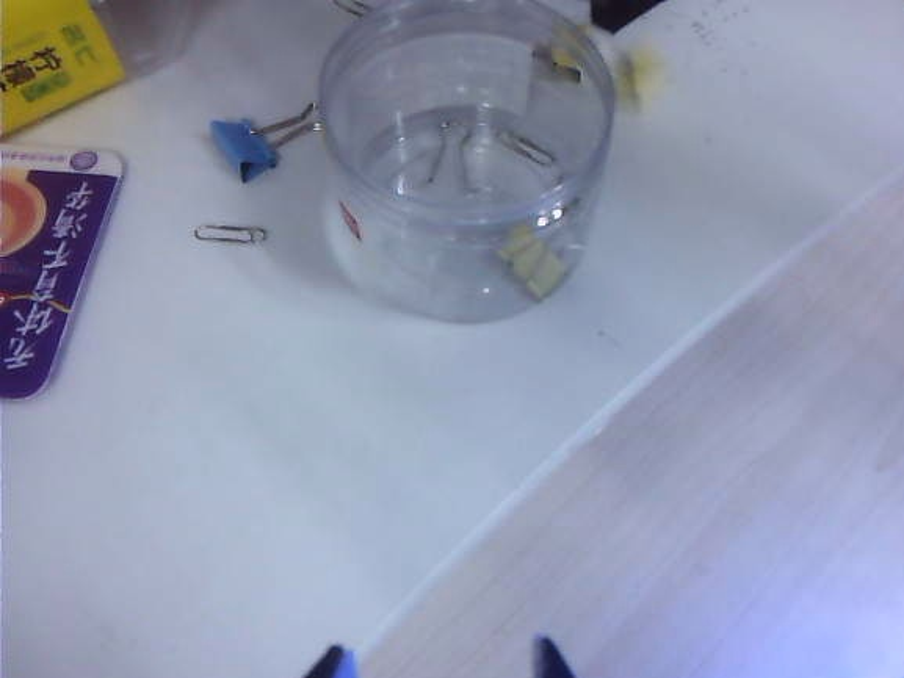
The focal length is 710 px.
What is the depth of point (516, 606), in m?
0.290
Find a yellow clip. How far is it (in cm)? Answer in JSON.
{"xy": [533, 260], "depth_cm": 28.8}
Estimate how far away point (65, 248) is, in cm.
27.3
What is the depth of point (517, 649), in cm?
28.4
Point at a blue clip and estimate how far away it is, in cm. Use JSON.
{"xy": [242, 147], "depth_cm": 29.2}
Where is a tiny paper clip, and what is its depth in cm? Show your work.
Position in the image: (232, 235)
Opposite edges: (193, 234), (267, 234)
Size in pixels = 267 − 193 = 74 px
True size ≈ 2.8 cm
Depth = focal length × true size / size in pixels = 710 × 2.8 / 74 = 26.9 cm
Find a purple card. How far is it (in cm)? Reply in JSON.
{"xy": [47, 257], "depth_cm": 27.0}
